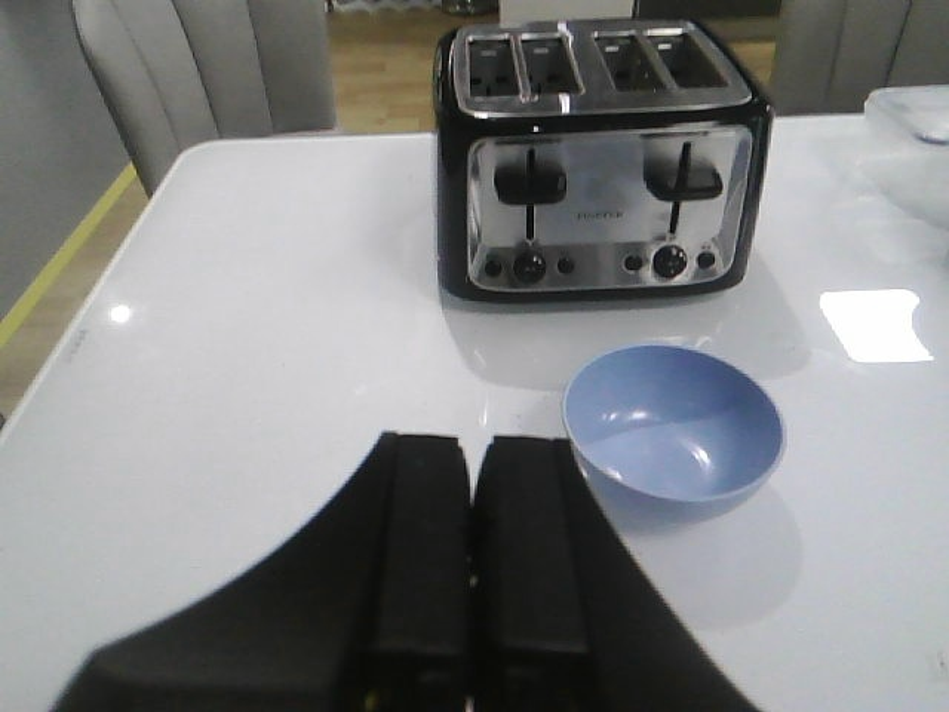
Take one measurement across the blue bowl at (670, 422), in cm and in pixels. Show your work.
True size ≈ 13.4 cm
Edge pixels: (567, 388), (778, 458)
Size in the image = √((778 − 567)² + (458 − 388)²) = 222 px
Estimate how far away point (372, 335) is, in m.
0.616
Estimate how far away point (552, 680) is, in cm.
7.0
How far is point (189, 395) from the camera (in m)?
0.568
